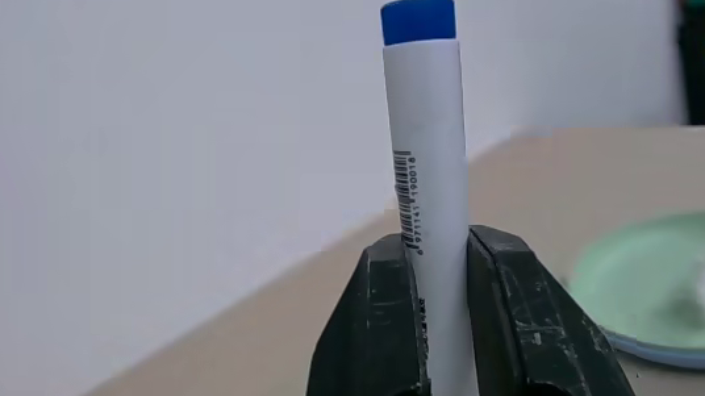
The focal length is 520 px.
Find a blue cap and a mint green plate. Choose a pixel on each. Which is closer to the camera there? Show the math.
Blue cap: pixel (414, 17), depth ~ 8.5 cm
Mint green plate: pixel (630, 280), depth ~ 42.9 cm
Comparison: 8.5 < 42.9
Closer: blue cap
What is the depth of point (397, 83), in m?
0.089
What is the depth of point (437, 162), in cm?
9.1
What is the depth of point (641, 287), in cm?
41.6
